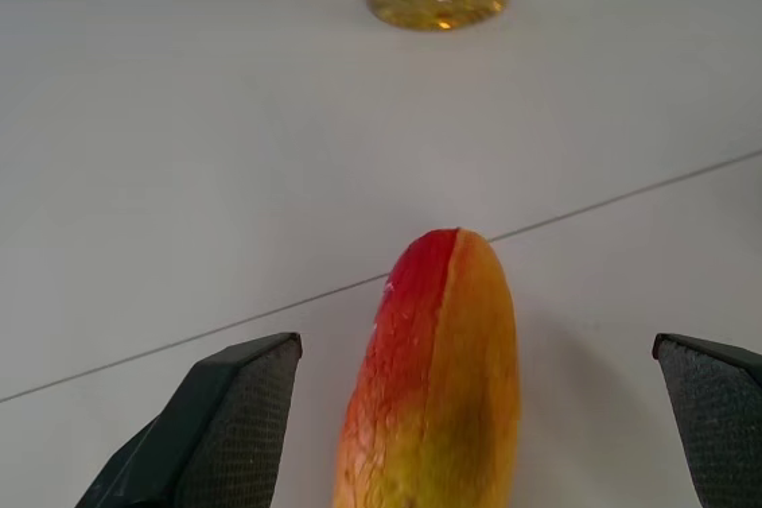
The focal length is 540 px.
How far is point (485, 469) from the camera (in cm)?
12.8
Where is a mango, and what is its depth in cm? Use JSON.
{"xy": [428, 433], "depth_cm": 12.2}
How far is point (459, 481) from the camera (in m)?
0.122
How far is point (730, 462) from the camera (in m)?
0.079
